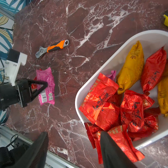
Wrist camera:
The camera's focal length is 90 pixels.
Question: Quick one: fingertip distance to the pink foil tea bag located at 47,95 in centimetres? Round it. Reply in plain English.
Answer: Roughly 28 centimetres.

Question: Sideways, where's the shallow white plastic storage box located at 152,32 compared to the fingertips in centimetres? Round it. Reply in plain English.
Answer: That's 15 centimetres right.

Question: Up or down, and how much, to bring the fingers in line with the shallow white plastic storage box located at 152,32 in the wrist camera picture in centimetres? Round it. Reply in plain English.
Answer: You need 9 centimetres up.

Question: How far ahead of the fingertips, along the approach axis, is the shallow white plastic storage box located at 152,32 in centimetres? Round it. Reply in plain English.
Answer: Around 14 centimetres to go.

